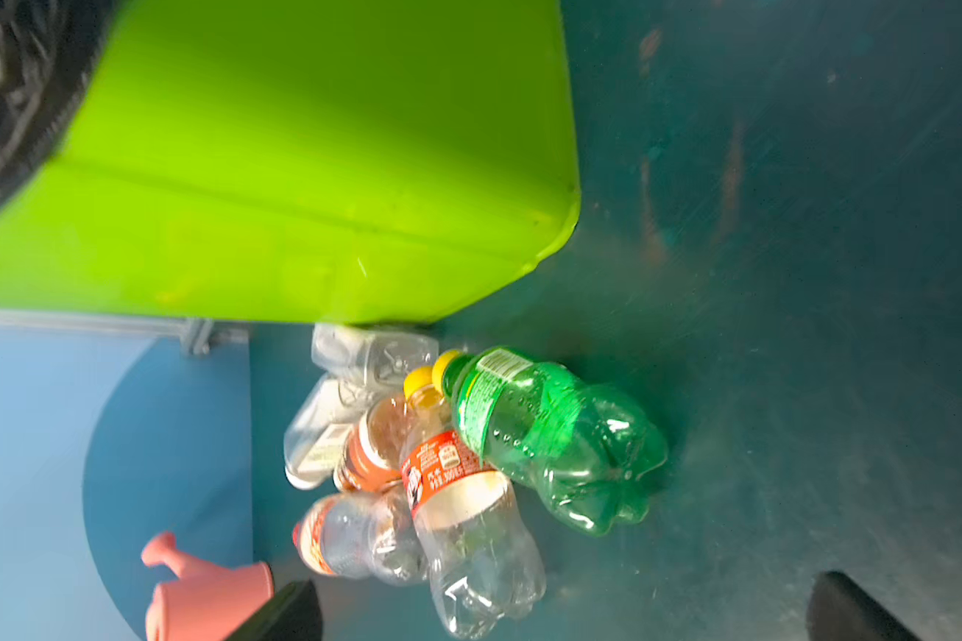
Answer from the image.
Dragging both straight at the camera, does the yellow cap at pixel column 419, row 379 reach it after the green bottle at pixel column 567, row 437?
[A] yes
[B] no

A

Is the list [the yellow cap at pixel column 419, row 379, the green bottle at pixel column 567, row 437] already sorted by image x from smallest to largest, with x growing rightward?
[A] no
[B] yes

B

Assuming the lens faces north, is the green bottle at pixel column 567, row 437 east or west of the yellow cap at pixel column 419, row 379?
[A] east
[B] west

A

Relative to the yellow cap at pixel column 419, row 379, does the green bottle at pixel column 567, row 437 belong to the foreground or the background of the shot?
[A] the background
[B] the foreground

B

